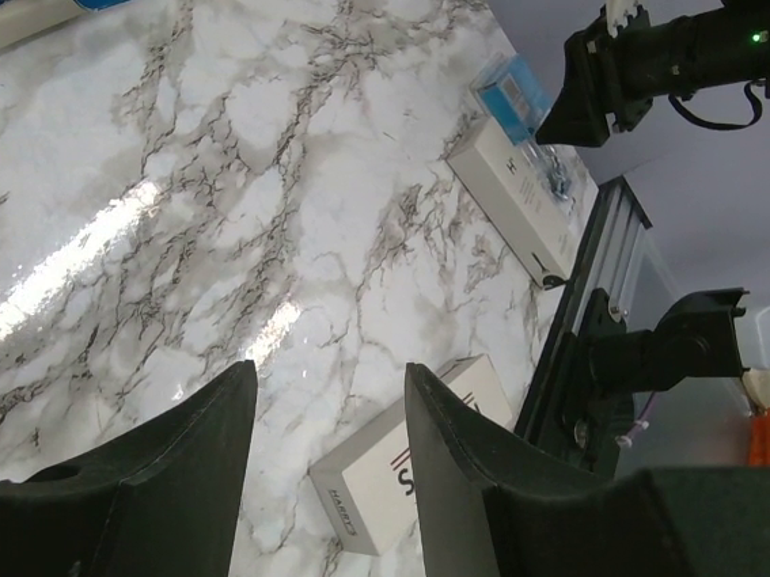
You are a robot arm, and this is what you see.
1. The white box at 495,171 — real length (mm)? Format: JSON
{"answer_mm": 167}
